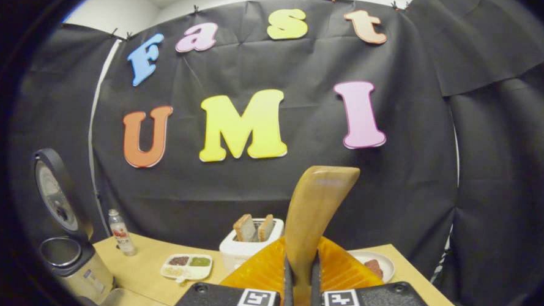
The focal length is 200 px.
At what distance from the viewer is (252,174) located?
737 mm

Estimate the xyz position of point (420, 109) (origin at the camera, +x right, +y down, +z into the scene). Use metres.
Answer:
(0.611, -0.218, 0.631)

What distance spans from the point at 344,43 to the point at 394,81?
0.996 ft

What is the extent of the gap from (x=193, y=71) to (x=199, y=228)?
0.80m

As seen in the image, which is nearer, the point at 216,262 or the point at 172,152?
the point at 216,262

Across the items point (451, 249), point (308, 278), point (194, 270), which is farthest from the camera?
point (451, 249)

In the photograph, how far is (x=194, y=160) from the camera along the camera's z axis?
0.77 metres

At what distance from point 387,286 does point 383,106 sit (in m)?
0.77

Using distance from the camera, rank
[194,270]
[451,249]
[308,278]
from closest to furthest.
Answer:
1. [308,278]
2. [194,270]
3. [451,249]

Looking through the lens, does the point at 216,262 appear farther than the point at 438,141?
No

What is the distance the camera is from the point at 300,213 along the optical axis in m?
0.09

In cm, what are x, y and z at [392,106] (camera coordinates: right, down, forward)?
(48.0, -22.4, 66.4)

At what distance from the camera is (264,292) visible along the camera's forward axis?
6.4cm

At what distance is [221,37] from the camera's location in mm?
813

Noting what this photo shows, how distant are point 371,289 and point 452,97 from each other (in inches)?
37.89

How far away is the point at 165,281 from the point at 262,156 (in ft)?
1.97

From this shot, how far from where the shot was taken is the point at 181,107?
800 millimetres

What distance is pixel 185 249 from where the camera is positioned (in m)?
0.60

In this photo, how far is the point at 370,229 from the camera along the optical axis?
2.107 ft

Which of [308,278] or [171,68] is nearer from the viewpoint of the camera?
[308,278]

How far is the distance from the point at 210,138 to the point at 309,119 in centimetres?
40.7

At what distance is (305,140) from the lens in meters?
0.71

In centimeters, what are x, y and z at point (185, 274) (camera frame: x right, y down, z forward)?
(-26.9, 38.7, 42.1)
